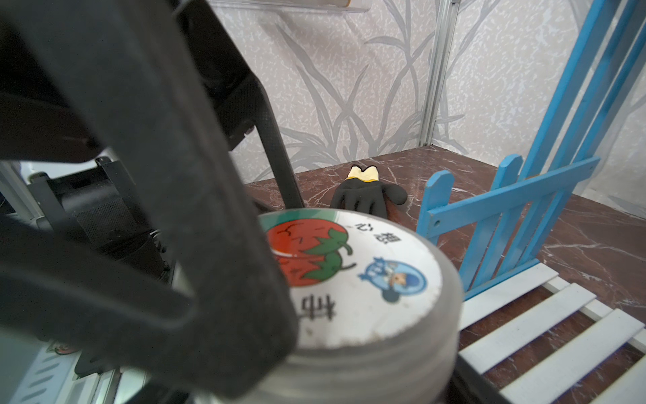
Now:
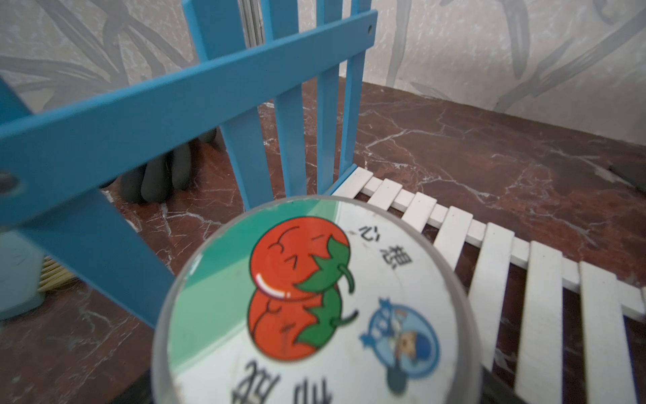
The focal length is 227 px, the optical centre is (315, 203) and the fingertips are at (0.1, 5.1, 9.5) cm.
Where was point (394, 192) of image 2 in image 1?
[585, 298]
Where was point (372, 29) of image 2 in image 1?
[592, 168]
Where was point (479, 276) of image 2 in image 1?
out of view
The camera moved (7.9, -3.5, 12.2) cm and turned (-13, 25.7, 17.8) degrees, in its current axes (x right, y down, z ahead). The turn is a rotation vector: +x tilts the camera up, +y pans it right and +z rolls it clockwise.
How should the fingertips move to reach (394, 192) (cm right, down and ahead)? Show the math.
Same point in image 1: (585, 298)
Lens distortion: small
Without the rotation = (585, 298) rotated by (13, -25.7, -17.8) degrees = (418, 177)
Shift in x = 418 - 394 = 24 px
Pixels from centre = 418 - 315 = 103 px
Depth = (focal length × move right - pixels from centre × move ahead) / shift = (227 × 7.9 - 103 × 12.2) / 24 = (1793.3 - 1256.6) / 24 = 536.7 / 24 = 22.4 cm
Right of the camera = (x - centre x) × depth / focal length = (394 - 315) × 22.4 / 227 = 7.8 cm
Down from the camera = (y - centre y) × depth / focal length = (192 - 203) × 22.4 / 227 = -1.1 cm
Offset = (right, down, depth) - fingertips = (7.8, -1.1, 22.4) - (0.1, 5.1, 9.5) = (7.7, -6.2, 12.9) cm
Between the fingers? no
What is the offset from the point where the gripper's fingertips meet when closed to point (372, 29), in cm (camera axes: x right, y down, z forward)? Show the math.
Same point in image 1: (592, 168)
Lens distortion: small, but non-square pixels can throw off triangulation
Depth by eye ≈ 16.5 cm
Right of the camera ≈ 4.2 cm
Down from the camera ≈ -11.8 cm
Offset = (right, down, depth) - fingertips = (4.2, -11.8, 16.5) - (0.1, 5.1, 9.5) = (4.1, -16.9, 7.0) cm
Between the fingers? no
